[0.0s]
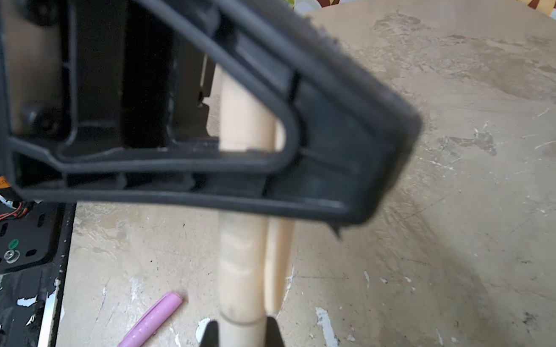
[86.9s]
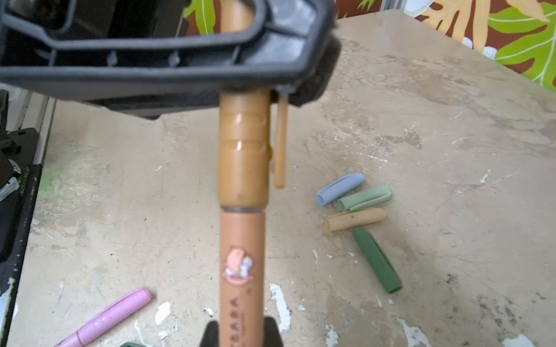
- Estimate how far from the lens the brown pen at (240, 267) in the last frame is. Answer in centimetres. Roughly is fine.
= 7
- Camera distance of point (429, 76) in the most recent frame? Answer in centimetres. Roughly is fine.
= 49
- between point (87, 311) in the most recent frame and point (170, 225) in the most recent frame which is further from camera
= point (170, 225) in the most recent frame
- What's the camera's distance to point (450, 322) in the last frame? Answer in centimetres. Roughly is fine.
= 25
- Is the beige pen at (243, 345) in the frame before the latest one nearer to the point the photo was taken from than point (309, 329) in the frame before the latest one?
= Yep
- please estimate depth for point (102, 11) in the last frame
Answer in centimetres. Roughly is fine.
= 7
